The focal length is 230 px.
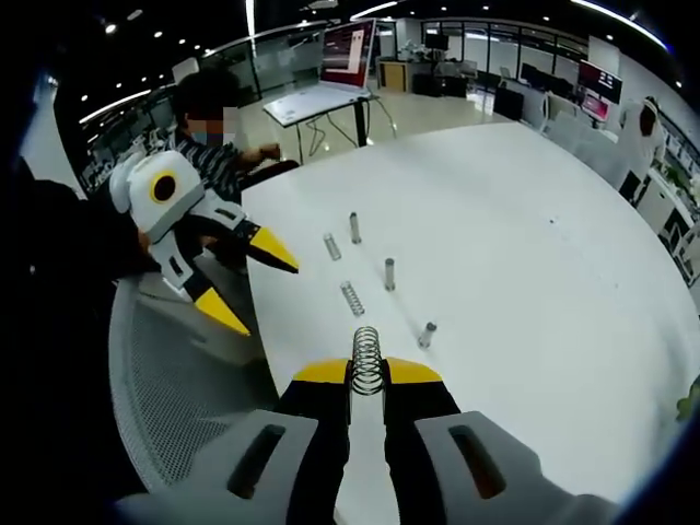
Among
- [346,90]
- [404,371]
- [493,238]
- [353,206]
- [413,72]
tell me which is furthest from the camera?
[413,72]

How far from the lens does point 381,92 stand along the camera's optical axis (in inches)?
154.16

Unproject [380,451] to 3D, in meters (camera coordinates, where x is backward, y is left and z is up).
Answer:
(-0.191, -0.023, -0.211)

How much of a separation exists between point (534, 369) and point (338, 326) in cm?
27.6

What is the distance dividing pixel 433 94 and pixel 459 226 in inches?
190.81

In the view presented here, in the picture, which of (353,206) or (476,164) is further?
(476,164)

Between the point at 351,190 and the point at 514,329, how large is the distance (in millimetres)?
406

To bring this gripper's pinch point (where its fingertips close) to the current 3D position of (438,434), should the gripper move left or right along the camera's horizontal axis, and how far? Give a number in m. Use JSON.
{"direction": "right", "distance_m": 0.017}

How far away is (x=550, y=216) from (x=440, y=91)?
15.689ft

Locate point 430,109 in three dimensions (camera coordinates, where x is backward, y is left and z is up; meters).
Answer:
(-3.001, -1.121, 2.378)

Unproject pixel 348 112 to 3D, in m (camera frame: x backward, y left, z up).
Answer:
(-3.086, 0.174, 2.300)

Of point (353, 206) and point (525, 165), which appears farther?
point (525, 165)

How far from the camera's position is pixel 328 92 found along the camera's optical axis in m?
0.59

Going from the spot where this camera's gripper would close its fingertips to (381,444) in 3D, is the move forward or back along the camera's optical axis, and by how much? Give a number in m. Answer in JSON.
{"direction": "forward", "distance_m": 0.070}

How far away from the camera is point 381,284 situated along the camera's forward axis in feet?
1.08

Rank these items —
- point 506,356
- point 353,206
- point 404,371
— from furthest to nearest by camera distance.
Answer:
1. point 353,206
2. point 506,356
3. point 404,371

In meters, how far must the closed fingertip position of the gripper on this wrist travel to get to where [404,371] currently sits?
0.04

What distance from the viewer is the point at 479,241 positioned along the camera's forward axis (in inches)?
14.18

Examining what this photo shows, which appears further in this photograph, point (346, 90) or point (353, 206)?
point (346, 90)

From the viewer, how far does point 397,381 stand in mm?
83

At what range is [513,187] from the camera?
451 millimetres

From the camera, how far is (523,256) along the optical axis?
32.8 centimetres

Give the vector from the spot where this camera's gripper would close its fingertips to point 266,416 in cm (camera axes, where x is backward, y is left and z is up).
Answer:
(7.0, 3.3, 1.4)

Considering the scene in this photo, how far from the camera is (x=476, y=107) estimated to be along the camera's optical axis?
3.21 meters

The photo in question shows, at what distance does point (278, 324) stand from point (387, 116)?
3.30 meters

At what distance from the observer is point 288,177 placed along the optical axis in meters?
0.56

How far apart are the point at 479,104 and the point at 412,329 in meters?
4.99
